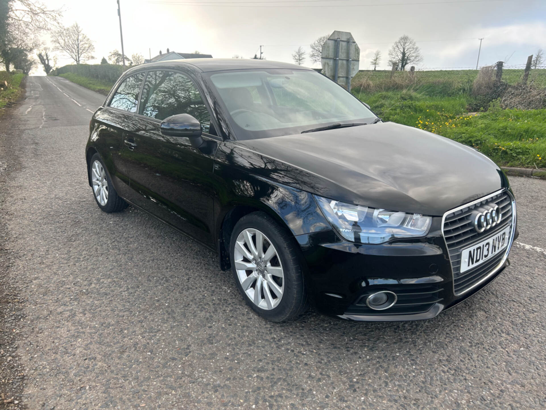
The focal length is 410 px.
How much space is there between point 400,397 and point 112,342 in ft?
5.65

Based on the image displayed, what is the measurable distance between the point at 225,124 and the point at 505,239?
6.72 feet

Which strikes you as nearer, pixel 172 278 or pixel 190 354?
pixel 190 354

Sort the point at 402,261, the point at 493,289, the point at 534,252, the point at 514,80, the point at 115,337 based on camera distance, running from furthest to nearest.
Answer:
the point at 514,80 → the point at 534,252 → the point at 493,289 → the point at 115,337 → the point at 402,261

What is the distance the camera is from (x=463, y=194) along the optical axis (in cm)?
240

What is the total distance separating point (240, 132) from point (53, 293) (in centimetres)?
187

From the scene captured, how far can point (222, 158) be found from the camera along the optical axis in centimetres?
283

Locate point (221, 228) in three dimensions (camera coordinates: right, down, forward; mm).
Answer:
(-366, 170, 2928)

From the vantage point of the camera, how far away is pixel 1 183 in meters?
6.30

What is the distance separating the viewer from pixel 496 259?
2.63m

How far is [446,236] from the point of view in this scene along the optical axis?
2.22m

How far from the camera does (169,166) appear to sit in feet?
11.0

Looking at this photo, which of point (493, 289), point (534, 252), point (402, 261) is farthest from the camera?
point (534, 252)

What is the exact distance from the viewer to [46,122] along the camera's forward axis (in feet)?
47.9

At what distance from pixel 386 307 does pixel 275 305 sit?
70cm

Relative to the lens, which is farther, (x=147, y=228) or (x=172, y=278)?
(x=147, y=228)

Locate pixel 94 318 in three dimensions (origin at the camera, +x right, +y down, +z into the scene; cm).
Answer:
(-122, 78, 280)

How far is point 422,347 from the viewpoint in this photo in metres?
2.48

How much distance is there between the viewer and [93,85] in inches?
1610

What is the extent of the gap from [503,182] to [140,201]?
311 centimetres

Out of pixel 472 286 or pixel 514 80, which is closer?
pixel 472 286

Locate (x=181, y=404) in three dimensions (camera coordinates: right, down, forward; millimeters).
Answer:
(-460, 1004, 2064)

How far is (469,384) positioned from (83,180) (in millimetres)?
6014
